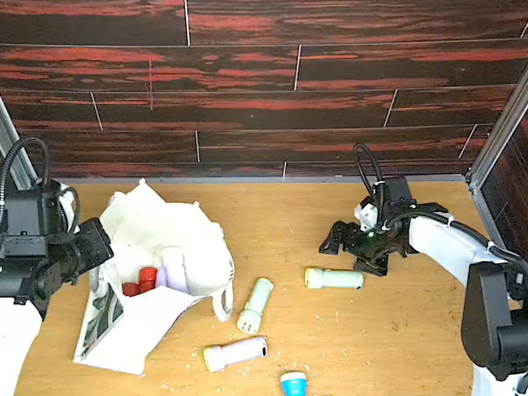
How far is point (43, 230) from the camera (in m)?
0.578
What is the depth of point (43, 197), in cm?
57.7
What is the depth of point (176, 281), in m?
0.925
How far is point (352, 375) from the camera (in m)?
0.905
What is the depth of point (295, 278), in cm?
103.3
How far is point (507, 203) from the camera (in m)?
1.132
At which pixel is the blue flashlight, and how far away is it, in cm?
(295, 391), 84.6 cm
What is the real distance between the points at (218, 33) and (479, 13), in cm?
50.5
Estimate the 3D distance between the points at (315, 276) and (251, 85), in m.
0.433
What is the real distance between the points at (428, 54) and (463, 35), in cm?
7.1
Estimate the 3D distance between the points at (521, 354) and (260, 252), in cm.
60.3
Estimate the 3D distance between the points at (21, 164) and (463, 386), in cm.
111.2
